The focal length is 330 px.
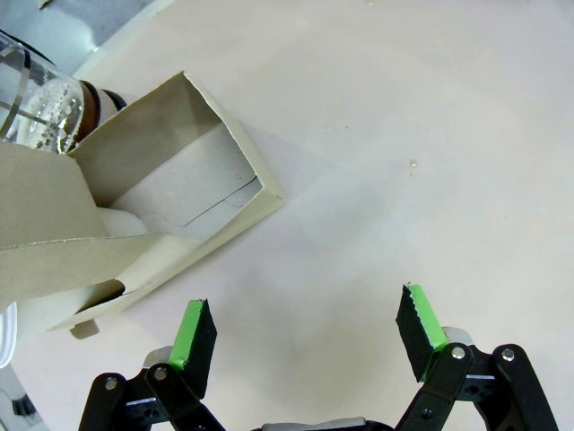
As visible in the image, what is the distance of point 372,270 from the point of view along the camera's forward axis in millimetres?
232

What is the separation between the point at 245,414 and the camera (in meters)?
0.240

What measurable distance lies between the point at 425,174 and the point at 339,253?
0.089 m

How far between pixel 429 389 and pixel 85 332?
315 mm

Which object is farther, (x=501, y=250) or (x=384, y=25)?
(x=384, y=25)

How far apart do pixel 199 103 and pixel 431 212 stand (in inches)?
7.25

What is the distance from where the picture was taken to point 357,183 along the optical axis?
0.779 ft

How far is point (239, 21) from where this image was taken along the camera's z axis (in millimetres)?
259

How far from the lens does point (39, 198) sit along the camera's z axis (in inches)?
4.54

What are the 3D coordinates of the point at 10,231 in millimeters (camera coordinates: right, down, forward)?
(-102, 4, 88)

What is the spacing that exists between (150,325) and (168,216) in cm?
9.7

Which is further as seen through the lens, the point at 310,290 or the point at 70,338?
the point at 70,338

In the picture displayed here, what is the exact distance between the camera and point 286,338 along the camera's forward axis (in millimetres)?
239

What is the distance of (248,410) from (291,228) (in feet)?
0.517

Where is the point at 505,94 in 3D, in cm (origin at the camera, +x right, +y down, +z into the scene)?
(18.8, -10.8, 22.1)

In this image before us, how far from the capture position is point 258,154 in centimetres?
24.3

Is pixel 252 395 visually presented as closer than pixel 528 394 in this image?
No

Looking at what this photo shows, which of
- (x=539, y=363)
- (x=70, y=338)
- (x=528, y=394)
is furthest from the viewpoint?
(x=70, y=338)

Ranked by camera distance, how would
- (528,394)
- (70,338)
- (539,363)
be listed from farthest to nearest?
(70,338)
(539,363)
(528,394)

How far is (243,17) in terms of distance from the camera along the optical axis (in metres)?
0.259

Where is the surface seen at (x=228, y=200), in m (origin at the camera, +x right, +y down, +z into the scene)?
(-0.046, -0.015, 0.251)

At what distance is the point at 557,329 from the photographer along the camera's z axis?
0.203 metres

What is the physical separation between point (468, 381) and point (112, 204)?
287 mm
